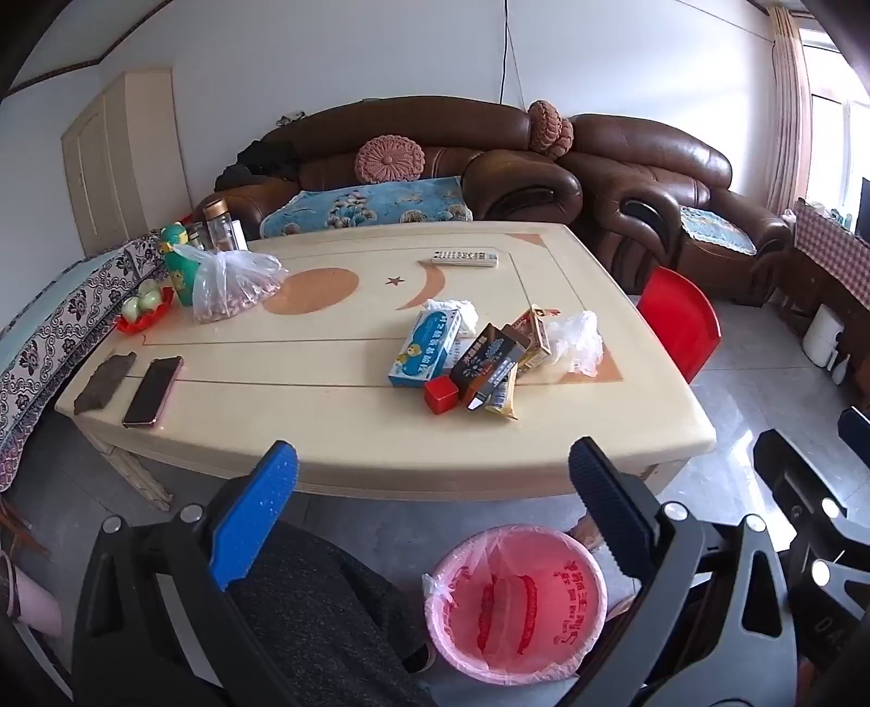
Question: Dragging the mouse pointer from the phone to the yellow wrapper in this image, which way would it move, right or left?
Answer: right

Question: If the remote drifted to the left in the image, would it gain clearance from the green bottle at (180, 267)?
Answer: no

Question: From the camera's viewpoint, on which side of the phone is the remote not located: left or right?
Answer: left

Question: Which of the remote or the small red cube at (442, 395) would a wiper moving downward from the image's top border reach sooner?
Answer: the remote

